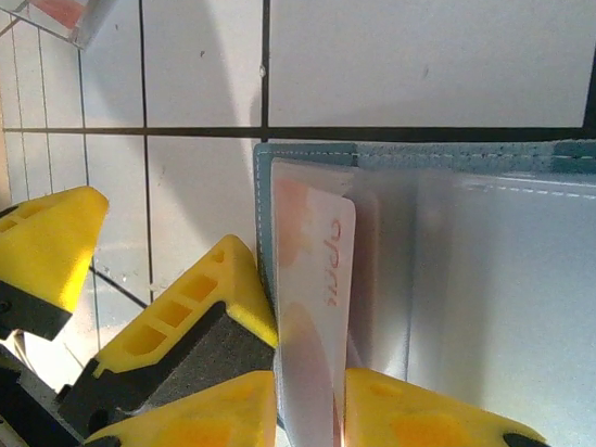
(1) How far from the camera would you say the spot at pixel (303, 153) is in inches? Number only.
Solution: 5.4
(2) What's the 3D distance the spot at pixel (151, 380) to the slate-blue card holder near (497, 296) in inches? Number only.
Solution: 3.4
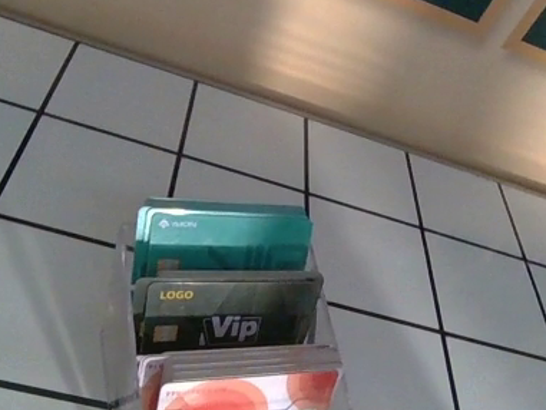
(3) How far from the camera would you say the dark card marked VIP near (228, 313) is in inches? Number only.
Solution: 10.5
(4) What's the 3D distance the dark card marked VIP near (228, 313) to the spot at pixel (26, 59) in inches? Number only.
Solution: 11.0
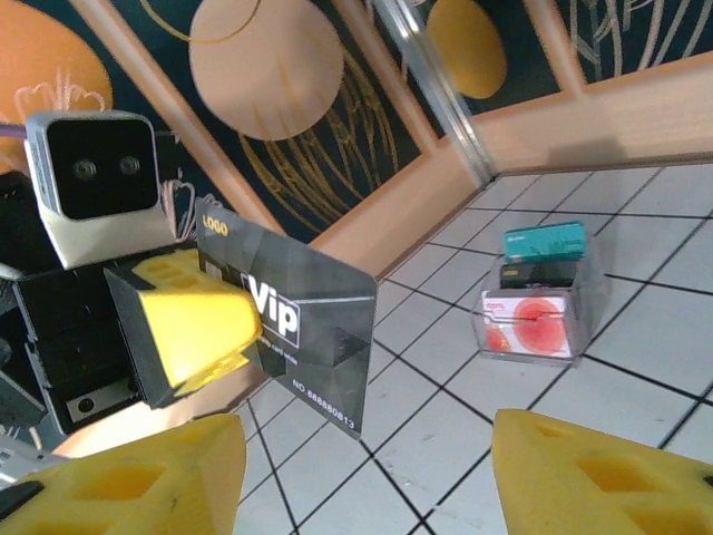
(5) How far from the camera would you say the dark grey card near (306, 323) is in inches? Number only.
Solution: 5.1
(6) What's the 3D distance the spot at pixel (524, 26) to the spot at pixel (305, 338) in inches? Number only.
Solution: 26.3
